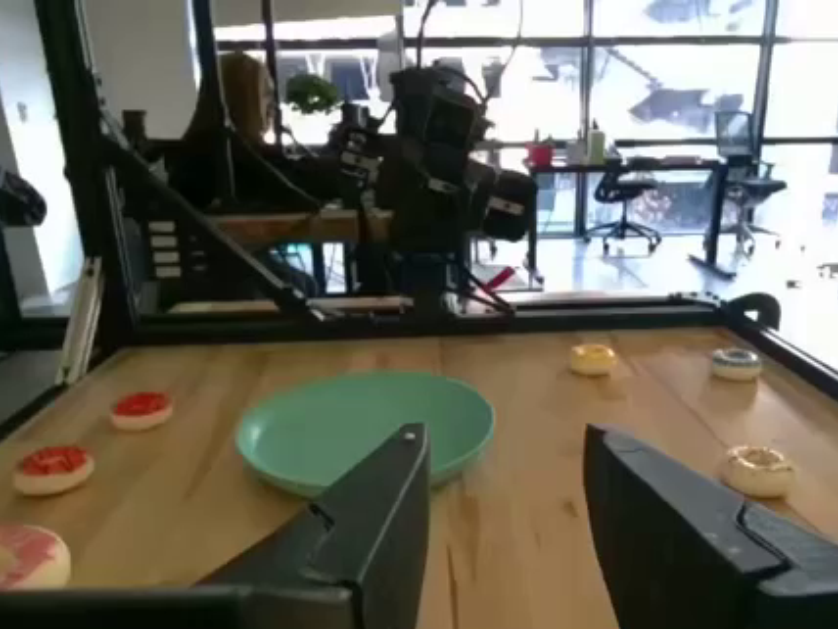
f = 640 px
To push the white-pink donut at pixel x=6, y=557 off the farther of the photo's left and right edges, which side of it do I poke, left or right?

left

If the hand sits mid-frame, which side of it, left or right, has less room to spare because of the white-pink donut?

left

